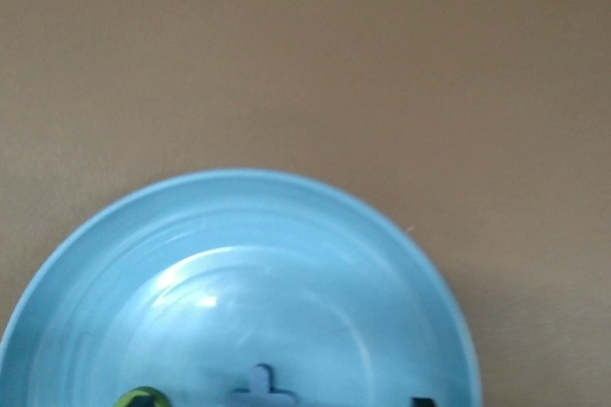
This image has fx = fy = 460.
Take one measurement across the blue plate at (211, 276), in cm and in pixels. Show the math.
Actual size ≈ 19.1 cm
Opposite edges: (0, 350), (473, 350)
Size in pixels = 473 − 0 = 473 px
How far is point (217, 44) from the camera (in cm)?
21.8
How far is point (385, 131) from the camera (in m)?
0.221
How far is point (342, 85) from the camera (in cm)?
22.1
